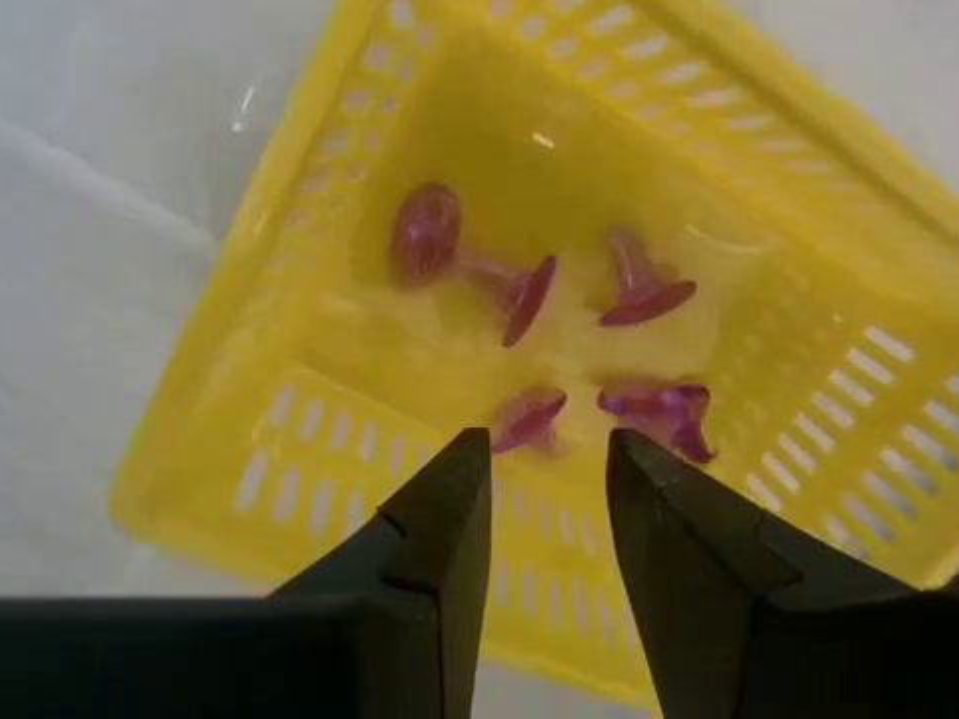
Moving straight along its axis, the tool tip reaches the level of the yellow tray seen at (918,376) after 0.04 m.
